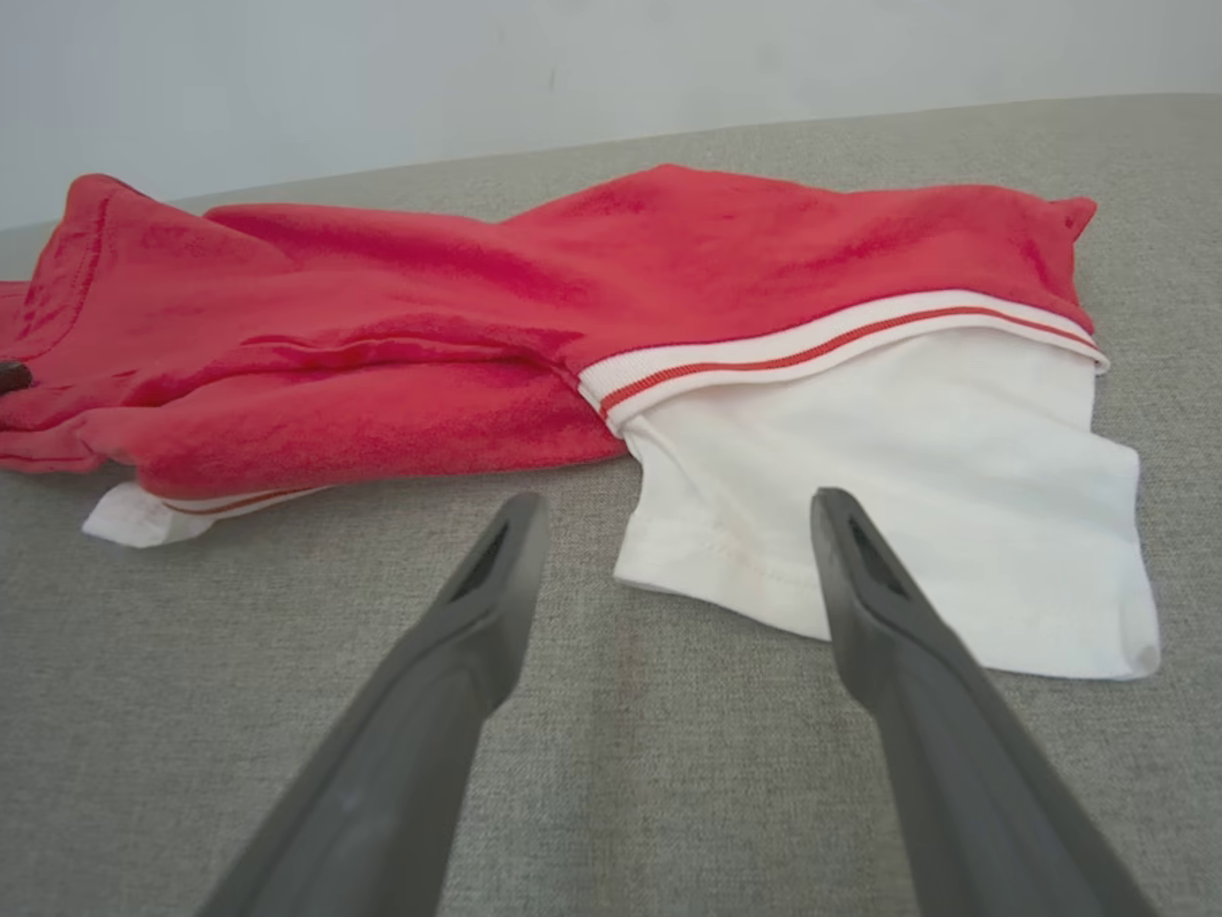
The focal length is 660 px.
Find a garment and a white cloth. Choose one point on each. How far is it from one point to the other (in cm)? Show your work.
Garment: pixel (278, 352), depth: about 20.1 cm
White cloth: pixel (938, 424), depth: about 17.9 cm
Gap across the image: about 19.7 cm
Depth gap = 20.1 - 17.9 = 2.2 cm
Straight-line distance = sqrt(gap across the image^2 + depth gap^2) = sqrt(19.7^2 + 2.2^2) = 19.8 cm
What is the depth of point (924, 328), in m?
0.188
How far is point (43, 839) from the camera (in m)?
0.154
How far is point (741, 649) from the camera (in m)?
0.162
